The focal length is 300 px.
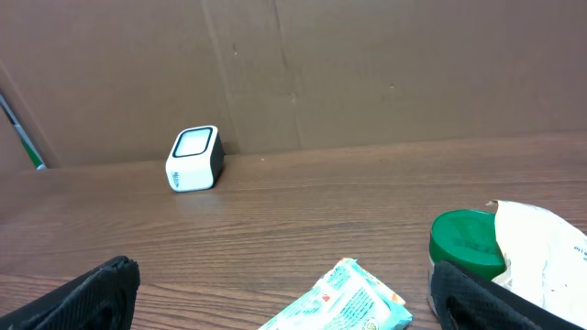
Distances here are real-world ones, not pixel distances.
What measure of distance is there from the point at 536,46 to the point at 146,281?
0.674m

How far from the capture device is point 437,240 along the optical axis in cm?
23.2

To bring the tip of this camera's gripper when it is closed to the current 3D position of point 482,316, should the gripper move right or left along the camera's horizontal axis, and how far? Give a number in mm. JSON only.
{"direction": "right", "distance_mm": 47}

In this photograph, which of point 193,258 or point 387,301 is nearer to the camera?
point 387,301

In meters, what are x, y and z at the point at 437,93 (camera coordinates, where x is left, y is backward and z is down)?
(-0.268, -0.540, -0.129)

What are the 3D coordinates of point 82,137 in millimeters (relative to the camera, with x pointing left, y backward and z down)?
(581, -821, -74)

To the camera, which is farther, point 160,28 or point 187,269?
point 160,28

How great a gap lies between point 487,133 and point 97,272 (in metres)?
0.639

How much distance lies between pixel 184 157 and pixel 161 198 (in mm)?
92

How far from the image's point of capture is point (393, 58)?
1.742ft

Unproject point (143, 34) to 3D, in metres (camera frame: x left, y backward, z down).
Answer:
(0.314, -0.628, -0.275)

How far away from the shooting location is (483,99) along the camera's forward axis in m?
0.527

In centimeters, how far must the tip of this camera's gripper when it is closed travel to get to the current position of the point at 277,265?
27.4

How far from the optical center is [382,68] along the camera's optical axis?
0.543m

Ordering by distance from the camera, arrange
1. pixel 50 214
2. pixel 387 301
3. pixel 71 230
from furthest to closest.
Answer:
1. pixel 50 214
2. pixel 71 230
3. pixel 387 301

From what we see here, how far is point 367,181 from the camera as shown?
485 mm

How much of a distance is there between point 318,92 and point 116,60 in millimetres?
474

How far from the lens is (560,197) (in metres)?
0.368

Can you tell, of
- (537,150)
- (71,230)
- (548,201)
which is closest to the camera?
(548,201)

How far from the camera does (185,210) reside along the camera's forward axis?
0.510m

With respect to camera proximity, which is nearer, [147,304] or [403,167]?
[147,304]

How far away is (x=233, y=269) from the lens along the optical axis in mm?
361

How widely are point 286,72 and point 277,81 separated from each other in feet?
0.085

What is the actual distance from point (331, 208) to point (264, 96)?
0.991ft

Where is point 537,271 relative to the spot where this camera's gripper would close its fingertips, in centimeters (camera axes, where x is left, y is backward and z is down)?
(-15.8, -9.5, 3.5)

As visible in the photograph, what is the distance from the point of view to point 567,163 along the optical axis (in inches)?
16.97

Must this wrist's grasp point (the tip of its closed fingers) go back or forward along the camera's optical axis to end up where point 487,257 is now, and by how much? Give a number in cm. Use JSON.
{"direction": "forward", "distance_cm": 11.5}
